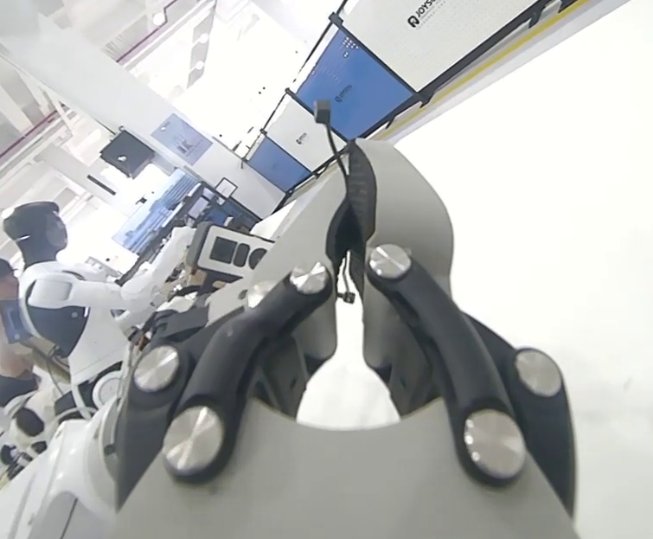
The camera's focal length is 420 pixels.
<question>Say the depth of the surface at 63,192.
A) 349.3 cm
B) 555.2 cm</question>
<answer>B) 555.2 cm</answer>
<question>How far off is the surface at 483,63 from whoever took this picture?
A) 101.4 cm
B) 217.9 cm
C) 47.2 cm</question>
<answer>B) 217.9 cm</answer>
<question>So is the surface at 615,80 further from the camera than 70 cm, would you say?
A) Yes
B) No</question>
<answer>B) No</answer>
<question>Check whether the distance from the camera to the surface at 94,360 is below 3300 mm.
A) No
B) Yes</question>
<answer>B) Yes</answer>
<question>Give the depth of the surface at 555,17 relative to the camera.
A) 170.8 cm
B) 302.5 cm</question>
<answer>A) 170.8 cm</answer>
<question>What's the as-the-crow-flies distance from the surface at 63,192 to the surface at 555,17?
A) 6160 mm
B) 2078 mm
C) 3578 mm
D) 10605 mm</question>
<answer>A) 6160 mm</answer>
